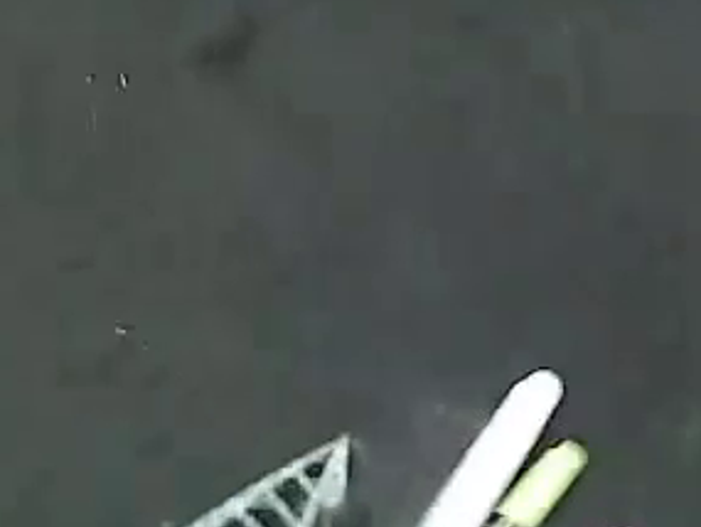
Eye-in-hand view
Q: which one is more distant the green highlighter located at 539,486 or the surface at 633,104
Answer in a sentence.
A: Of the pair the green highlighter located at 539,486 and the surface at 633,104, the one farther out is the surface at 633,104.
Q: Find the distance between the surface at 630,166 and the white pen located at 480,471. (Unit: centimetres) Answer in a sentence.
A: From the surface at 630,166 to the white pen located at 480,471 it is 11.0 cm.
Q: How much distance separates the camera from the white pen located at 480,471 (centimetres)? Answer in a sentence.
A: In camera coordinates, the white pen located at 480,471 has a depth of 29.8 cm.
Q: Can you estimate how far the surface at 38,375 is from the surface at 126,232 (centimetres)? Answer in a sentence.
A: The distance of the surface at 126,232 from the surface at 38,375 is about 4.8 cm.
